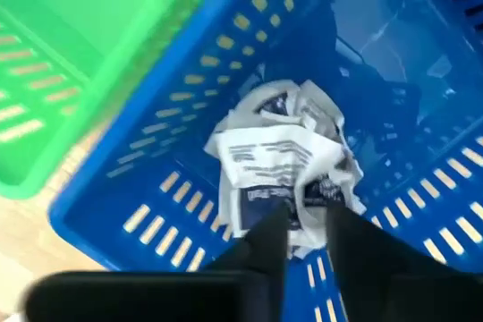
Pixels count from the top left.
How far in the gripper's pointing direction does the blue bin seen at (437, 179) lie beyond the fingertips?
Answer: 1.6 centimeters
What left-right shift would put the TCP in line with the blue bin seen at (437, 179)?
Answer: 5.7 centimeters right
